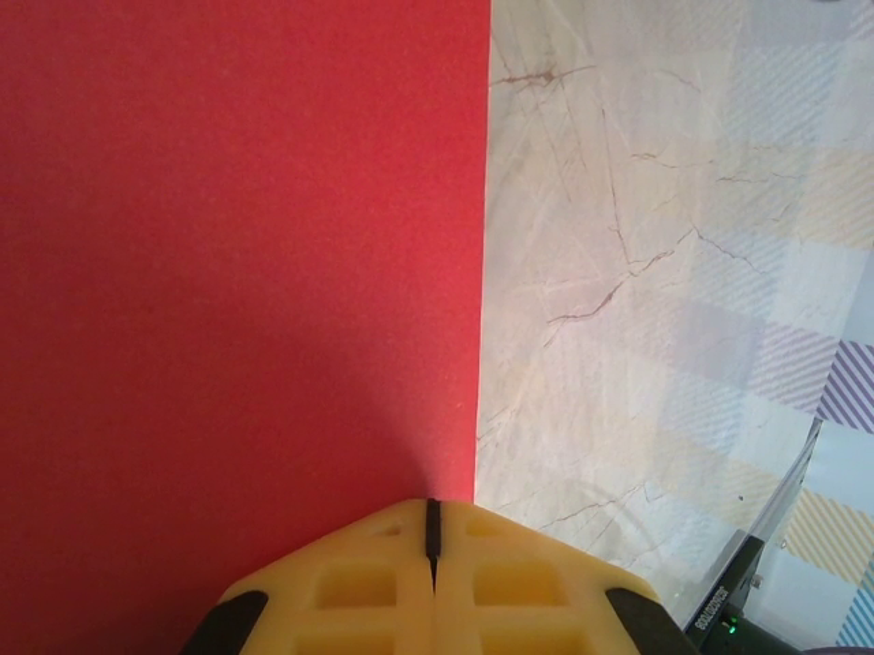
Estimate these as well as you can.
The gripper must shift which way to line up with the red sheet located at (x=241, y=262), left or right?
left
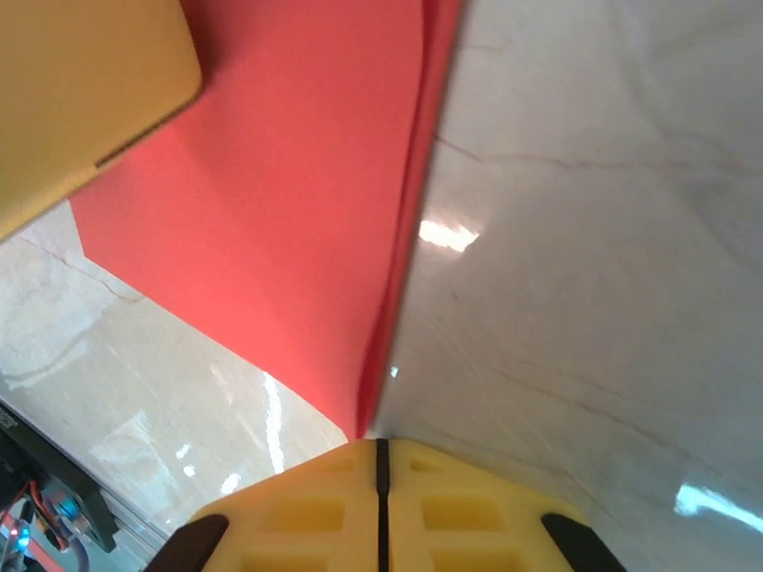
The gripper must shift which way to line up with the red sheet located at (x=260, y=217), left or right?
left
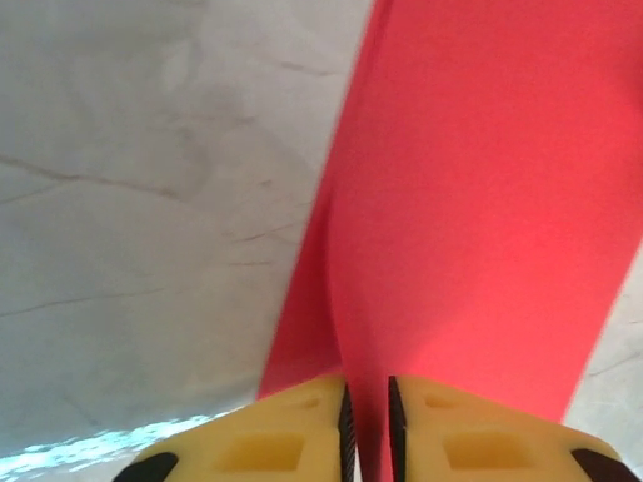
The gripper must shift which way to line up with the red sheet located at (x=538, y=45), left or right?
right
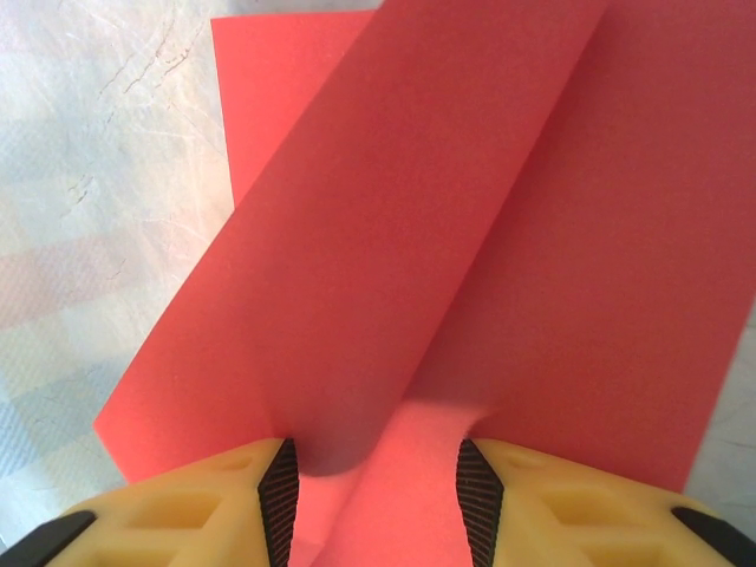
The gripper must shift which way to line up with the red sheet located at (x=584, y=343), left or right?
right
